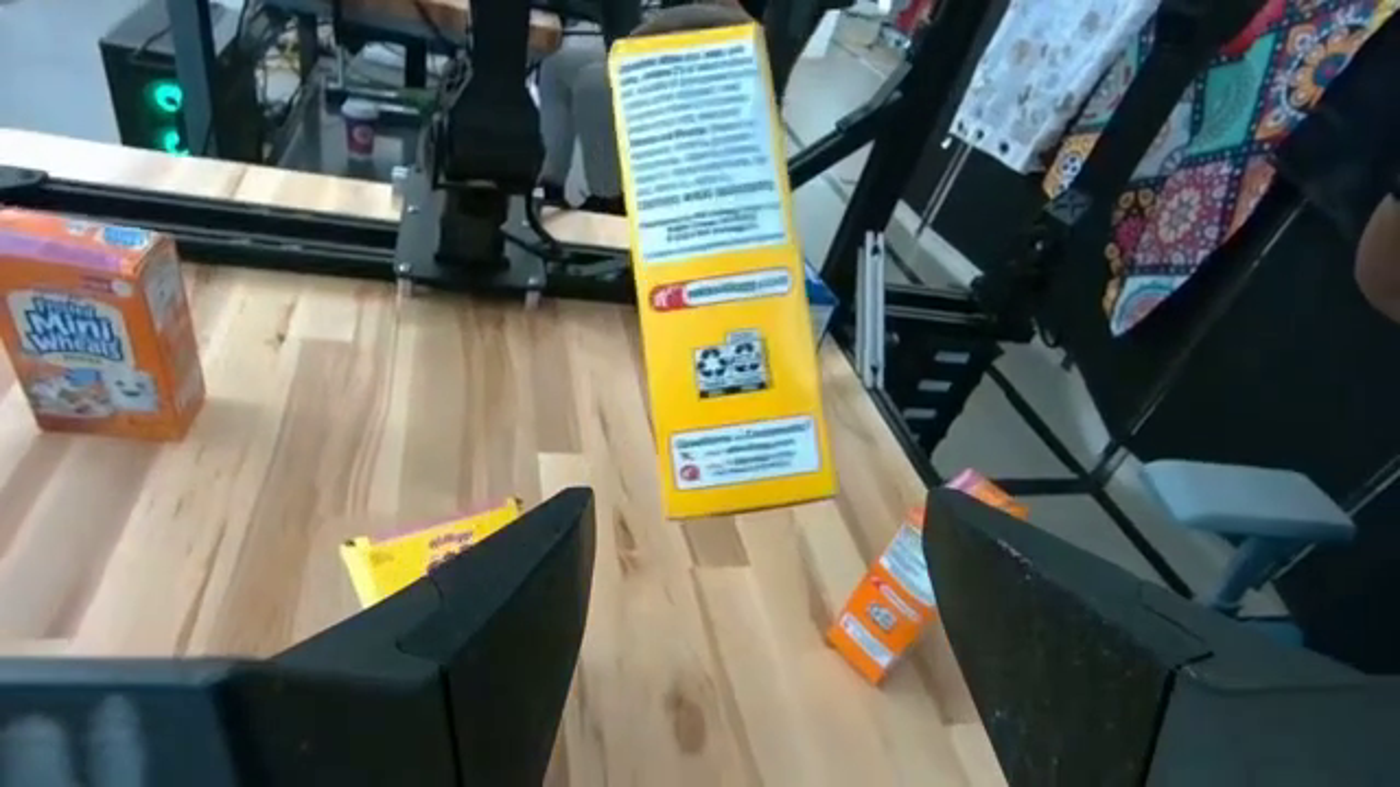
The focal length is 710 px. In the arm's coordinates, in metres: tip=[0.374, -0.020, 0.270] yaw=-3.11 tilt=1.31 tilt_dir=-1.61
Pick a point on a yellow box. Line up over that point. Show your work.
Yellow box: at (716, 254)
Spot straight below the gripper: below the picture
Error right in the picture ≈ -0.008 m
Error up in the picture ≈ 0.081 m
Picture right, in the arm's axes = (cos(yaw), sin(yaw)) = (cos(-3.11), sin(-3.11)) = (-1.000, -0.032)
Picture up, in the arm's axes = (-sin(yaw), cos(yaw)) = (0.032, -1.000)
Move = error right * picture right + error up * picture up = -0.008 * (-1.000, -0.032) + 0.081 * (0.032, -1.000) = (0.011, -0.081) m
Goal = tip + move = (0.374, -0.020) + (0.011, -0.081) = (0.385, -0.101) m
Length of the move = sqrt(0.011^2 + (-0.081)^2) = 0.082 m
Already lined up (within 0.02 m)? 0.082 >= 0.02, so no
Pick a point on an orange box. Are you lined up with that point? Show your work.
Orange box: at (95, 324)
Spot straight below the gripper: below the picture
Error right in the picture ≈ -0.296 m
Error up in the picture ≈ 0.242 m
Picture right, in the arm's axes = (cos(yaw), sin(yaw)) = (cos(-3.11), sin(-3.11)) = (-1.000, -0.032)
Picture up, in the arm's axes = (-sin(yaw), cos(yaw)) = (0.032, -1.000)
Move = error right * picture right + error up * picture up = -0.296 * (-1.000, -0.032) + 0.242 * (0.032, -1.000) = (0.304, -0.233) m
Goal = tip + move = (0.374, -0.020) + (0.304, -0.233) = (0.678, -0.253) m
Length of the move = sqrt(0.304^2 + (-0.233)^2) = 0.383 m
Lined up (within 0.02 m)? 0.383 >= 0.02, so no
